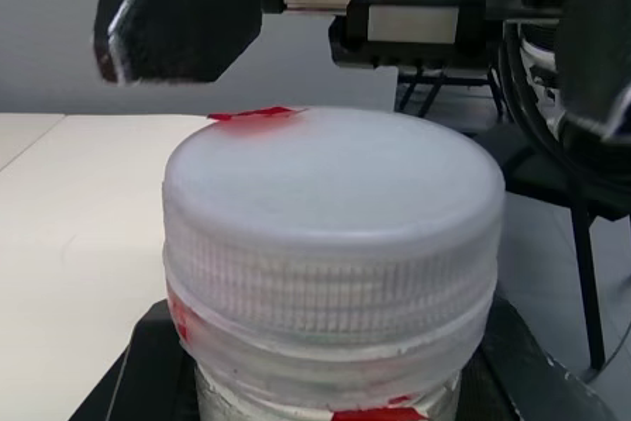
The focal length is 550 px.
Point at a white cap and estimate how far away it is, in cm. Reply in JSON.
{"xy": [396, 202], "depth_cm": 5.5}
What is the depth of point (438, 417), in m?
0.06
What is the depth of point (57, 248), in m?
0.41
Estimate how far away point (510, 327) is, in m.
0.07
